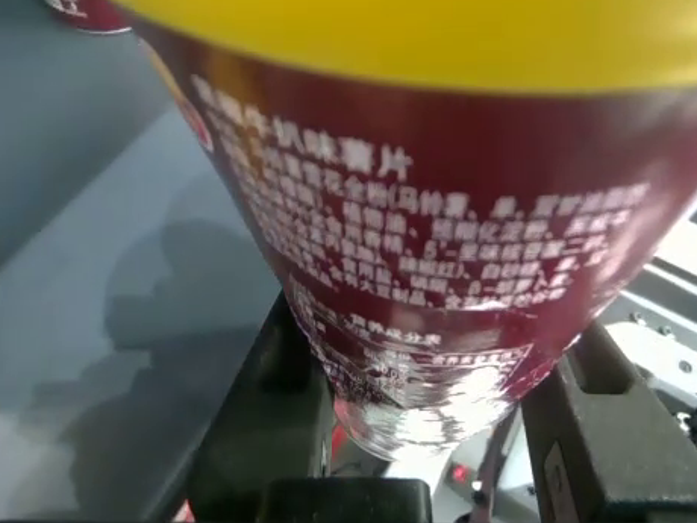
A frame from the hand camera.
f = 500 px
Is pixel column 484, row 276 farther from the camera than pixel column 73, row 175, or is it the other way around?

Probably pixel column 73, row 175.

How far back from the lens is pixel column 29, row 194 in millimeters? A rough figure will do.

Maybe 233 mm.

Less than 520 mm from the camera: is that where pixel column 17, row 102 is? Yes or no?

Yes.

